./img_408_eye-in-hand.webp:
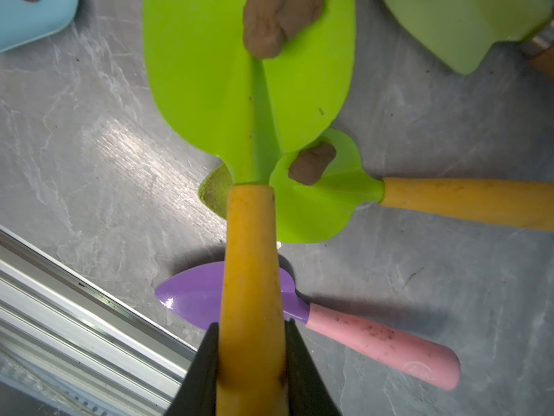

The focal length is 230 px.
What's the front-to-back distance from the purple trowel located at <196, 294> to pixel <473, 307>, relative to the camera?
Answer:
1.2 in
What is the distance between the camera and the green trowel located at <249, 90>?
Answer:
3.2 in
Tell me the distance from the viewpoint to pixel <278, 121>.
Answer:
3.4 in
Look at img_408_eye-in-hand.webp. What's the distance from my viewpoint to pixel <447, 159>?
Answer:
6.2 in
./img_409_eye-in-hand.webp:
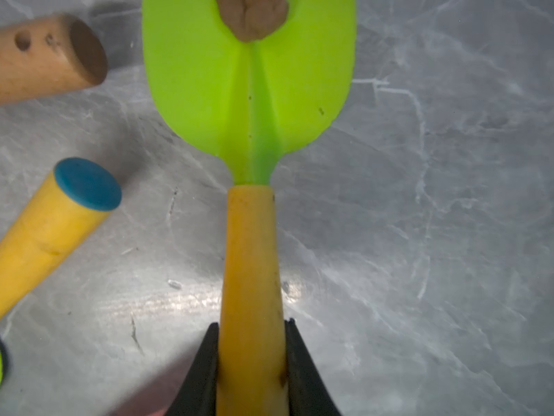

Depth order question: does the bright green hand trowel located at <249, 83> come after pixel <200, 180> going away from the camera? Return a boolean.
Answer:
false
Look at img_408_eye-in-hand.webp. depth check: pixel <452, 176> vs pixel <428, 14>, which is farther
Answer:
pixel <452, 176>
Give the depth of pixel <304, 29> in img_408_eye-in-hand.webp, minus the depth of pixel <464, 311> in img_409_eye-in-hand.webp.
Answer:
-3.7 in
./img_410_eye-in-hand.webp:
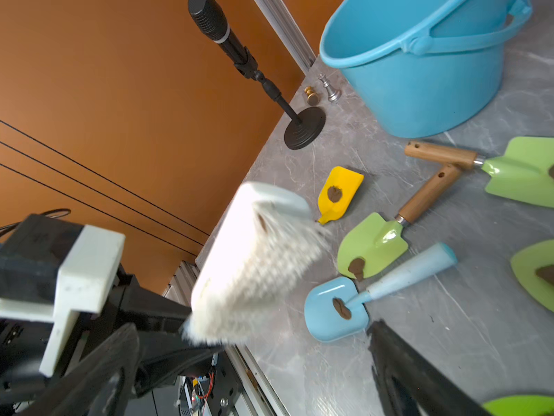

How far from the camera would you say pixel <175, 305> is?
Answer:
7.1 in
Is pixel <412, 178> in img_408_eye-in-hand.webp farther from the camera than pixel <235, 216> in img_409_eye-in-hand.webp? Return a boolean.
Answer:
true
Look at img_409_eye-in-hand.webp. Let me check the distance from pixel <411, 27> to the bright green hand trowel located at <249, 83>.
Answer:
4.5 in
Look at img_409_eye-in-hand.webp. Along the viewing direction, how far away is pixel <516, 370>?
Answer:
7.3 in
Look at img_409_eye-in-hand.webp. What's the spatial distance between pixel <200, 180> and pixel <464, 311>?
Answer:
7.5 in
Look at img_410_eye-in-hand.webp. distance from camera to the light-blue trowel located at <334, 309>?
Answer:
13.5 in
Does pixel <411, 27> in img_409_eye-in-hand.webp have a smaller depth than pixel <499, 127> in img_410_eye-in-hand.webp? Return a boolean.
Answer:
true
